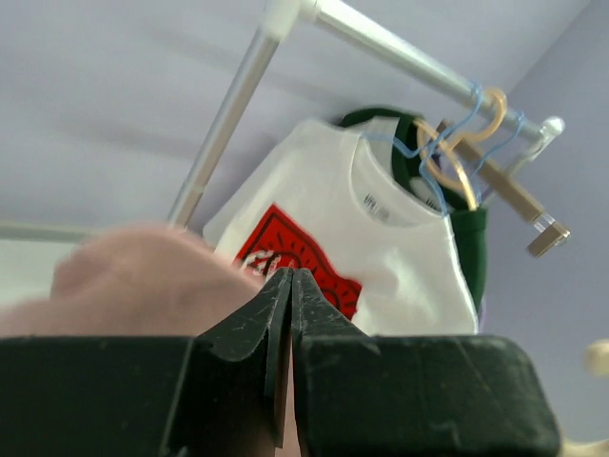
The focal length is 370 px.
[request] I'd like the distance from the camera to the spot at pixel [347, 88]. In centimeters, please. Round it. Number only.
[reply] 64
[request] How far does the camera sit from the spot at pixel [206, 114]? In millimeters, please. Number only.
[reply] 585
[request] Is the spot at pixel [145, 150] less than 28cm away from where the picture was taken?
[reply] No
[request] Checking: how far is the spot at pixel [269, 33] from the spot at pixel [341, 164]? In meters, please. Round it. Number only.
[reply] 0.27
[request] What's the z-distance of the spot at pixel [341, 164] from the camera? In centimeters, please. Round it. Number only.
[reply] 54
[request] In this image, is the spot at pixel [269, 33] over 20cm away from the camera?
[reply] Yes
